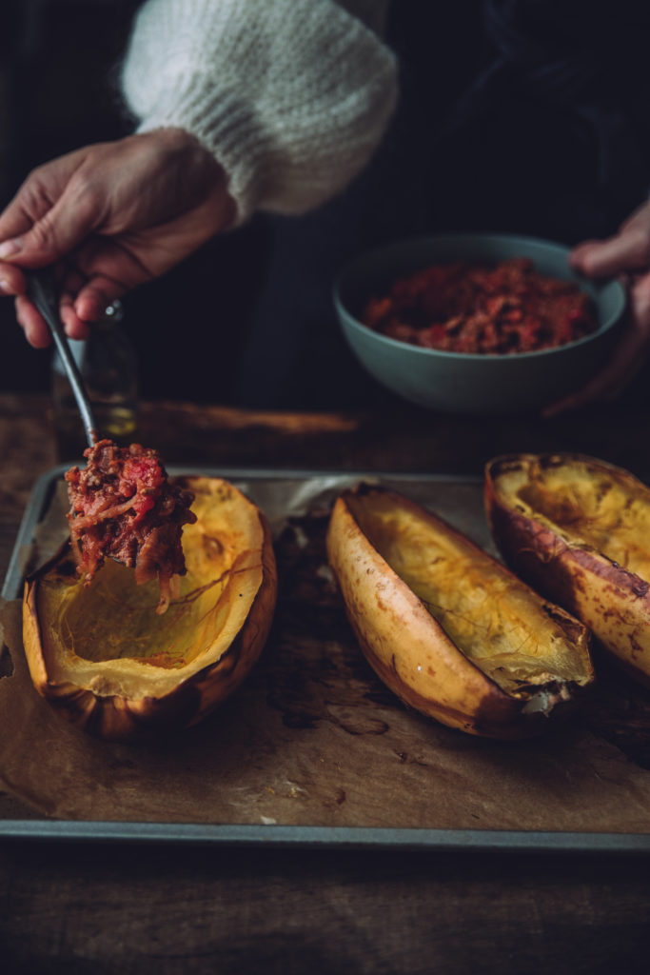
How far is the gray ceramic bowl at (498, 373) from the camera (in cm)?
78.5
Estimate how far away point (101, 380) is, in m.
0.817
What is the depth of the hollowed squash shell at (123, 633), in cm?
64.7
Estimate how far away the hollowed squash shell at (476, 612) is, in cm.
65.1
